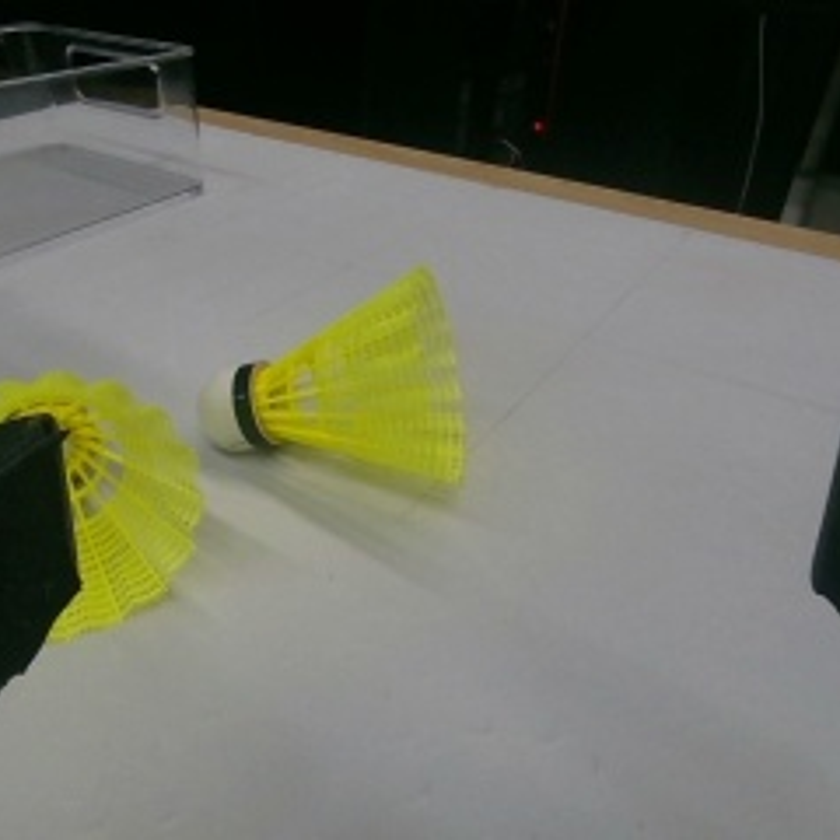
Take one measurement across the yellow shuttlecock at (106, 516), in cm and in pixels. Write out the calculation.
True span ≈ 6.0 cm
Opposite edges: (30, 384), (154, 599)
Span in pixels = √((154 − 30)² + (599 − 384)²) = 248 px
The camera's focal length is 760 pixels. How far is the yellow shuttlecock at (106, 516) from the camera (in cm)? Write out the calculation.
Distance from the camera = focal length × true span ÷ span in pixels = 760 × 6.0 ÷ 248 = 18.4 cm
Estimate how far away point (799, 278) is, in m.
0.359
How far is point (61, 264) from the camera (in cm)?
35.8
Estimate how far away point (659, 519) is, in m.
0.220
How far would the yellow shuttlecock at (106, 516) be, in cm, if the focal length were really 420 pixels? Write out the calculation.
Distance from the camera = focal length × true span ÷ span in pixels = 420 × 6.0 ÷ 248 = 10.2 cm
